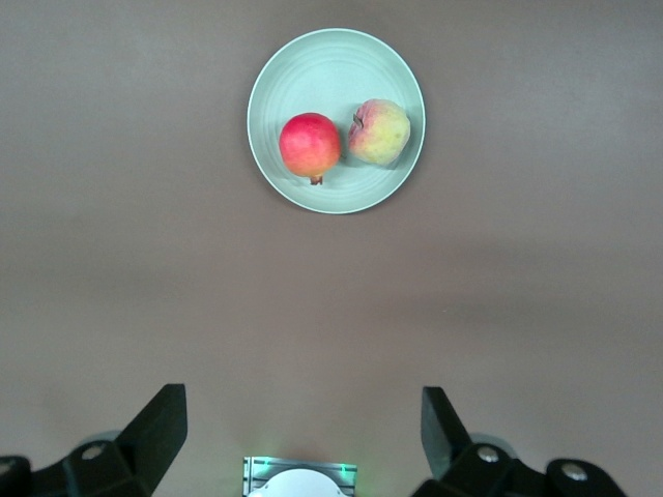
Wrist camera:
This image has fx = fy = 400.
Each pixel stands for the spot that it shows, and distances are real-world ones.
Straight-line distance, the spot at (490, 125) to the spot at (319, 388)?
18.1 in
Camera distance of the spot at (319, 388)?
25.0 in
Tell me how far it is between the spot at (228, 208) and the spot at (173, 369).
10.9 in
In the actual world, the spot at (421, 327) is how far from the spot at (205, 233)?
13.6 in
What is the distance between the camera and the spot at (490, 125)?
20.7 in
